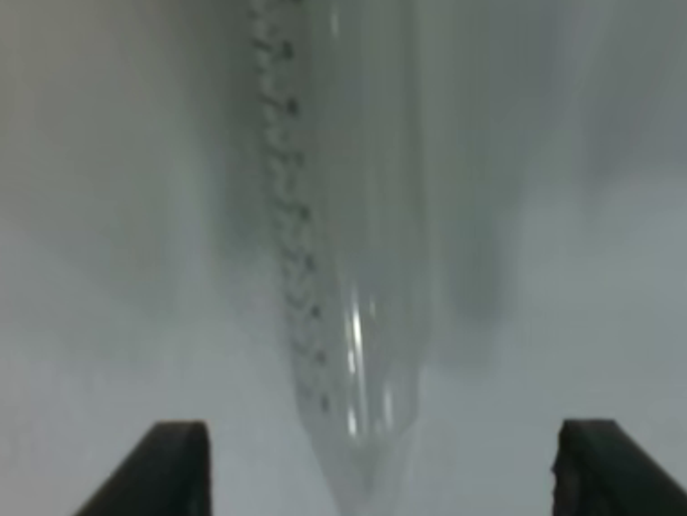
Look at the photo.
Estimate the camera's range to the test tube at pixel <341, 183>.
It's about 14.4 cm away.

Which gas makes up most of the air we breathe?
Nitrogen

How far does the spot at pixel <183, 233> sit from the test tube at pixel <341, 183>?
2.2 cm or so.

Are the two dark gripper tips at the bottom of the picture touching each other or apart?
The two dark tips are apart, with a wide gap between them.

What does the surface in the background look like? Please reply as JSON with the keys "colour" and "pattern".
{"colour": "pale grey-white", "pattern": "plain"}

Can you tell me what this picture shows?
It is a blurry close-up of a clear, tapered tube with dark markings along one side, seen against a pale surface with two dark gripper tips at the bottom edge.

